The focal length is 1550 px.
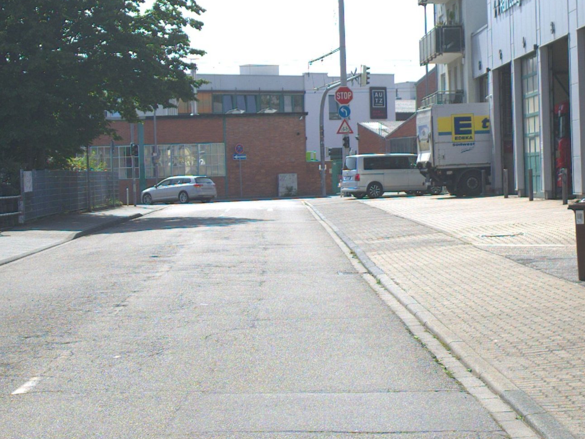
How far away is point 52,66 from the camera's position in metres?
50.0

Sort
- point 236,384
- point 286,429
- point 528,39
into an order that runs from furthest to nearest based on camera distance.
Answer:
point 528,39 → point 236,384 → point 286,429

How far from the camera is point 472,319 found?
15.1 metres

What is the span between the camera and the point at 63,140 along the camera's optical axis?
49.2 m

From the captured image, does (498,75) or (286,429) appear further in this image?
(498,75)

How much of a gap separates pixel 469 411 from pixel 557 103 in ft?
129

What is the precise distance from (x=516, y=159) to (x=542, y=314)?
4472cm

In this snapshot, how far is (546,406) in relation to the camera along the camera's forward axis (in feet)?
31.9

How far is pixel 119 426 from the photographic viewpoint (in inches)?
371

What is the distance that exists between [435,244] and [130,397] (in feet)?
56.5

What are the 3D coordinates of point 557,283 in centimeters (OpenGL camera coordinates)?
(300, -73, -1753)

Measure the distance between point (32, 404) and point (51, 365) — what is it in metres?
1.98

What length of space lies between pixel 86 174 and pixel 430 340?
4297cm

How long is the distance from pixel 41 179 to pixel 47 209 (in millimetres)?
1311

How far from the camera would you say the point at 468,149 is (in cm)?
6022

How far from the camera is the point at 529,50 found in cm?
5334

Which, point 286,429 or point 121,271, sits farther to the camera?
point 121,271

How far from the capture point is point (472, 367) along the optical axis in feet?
39.6

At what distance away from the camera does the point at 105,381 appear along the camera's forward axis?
11316mm

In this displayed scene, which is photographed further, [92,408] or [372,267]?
[372,267]

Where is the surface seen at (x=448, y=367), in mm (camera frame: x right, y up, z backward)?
(1201, -1135, -11975)

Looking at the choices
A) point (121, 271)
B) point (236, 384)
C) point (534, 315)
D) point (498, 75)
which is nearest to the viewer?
point (236, 384)

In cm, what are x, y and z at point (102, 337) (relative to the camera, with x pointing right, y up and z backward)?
(-175, -108, -1431)
